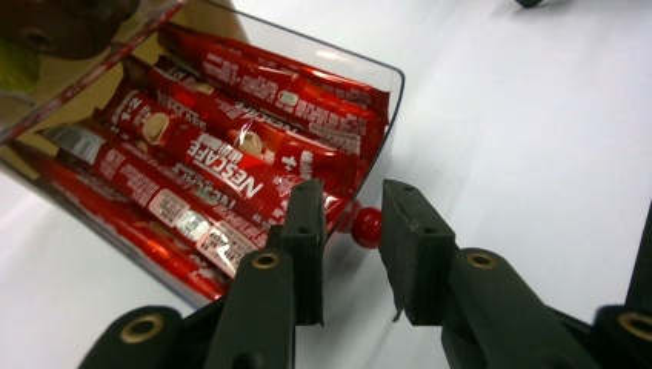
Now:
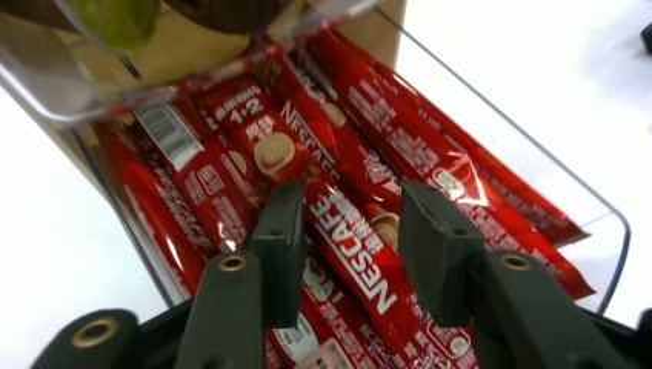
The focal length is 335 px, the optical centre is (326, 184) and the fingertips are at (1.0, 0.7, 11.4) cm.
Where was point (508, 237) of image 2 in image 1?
[331, 115]
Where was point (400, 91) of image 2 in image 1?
[243, 52]
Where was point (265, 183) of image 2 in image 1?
[161, 153]
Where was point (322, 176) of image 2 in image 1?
[191, 128]
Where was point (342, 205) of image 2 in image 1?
[208, 140]
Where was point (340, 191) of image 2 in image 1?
[205, 132]
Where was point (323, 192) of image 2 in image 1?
[194, 138]
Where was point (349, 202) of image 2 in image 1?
[212, 137]
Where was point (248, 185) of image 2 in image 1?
[147, 155]
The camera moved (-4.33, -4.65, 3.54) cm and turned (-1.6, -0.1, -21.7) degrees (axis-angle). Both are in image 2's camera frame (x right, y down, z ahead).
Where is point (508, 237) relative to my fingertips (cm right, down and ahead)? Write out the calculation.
Same point in image 1: (331, 115)
Lens distortion: small
With the camera's turn undone = (331, 115) rotated by (1.6, 0.1, 21.7) degrees = (359, 112)
Shift in x = 359 − 508 = -149 px
Pixels from centre = 359 − 326 = 33 px
Depth = (focal length × move right − pixels from centre × move ahead) ÷ shift = (335 × (-4.33) − 33 × 3.54) ÷ (-149) = (-1450.55 − 116.82) ÷ (-149) = -1567.37 ÷ (-149) = 10.5 cm
Right of the camera = (x − centre x) × depth ÷ focal length = (508 − 326) × 10.5 ÷ 335 = 5.7 cm
Down from the camera = (y − centre y) × depth ÷ focal length = (237 − 184) × 10.5 ÷ 335 = 1.7 cm
From the fingertips = (right, down, depth) − fingertips = (5.7, 1.7, 10.5) − (1.0, 0.7, 11.4) = (4.7, 1.0, -0.9) cm
Is that point where the fingertips would close? maybe
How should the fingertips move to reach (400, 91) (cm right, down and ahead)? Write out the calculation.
Same point in image 1: (243, 52)
Lens distortion: small
With the camera's turn undone = (243, 52) rotated by (1.6, 0.1, 21.7) degrees = (300, 20)
Shift in x = 300 − 400 = -100 px
Pixels from centre = 300 − 326 = -26 px
Depth = (focal length × move right − pixels from centre × move ahead) ÷ shift = (335 × (-4.33) − (-26) × 3.54) ÷ (-100) = (-1450.55 − (-92.04)) ÷ (-100) = -1358.51 ÷ (-100) = 13.6 cm
Right of the camera = (x − centre x) × depth ÷ focal length = (400 − 326) × 13.6 ÷ 335 = 3.0 cm
Down from the camera = (y − centre y) × depth ÷ focal length = (91 − 184) × 13.6 ÷ 335 = -3.8 cm
From the fingertips = (right, down, depth) − fingertips = (3.0, -3.8, 13.6) − (1.0, 0.7, 11.4) = (2.0, -4.5, 2.2) cm
Is that point where the fingertips would close? no
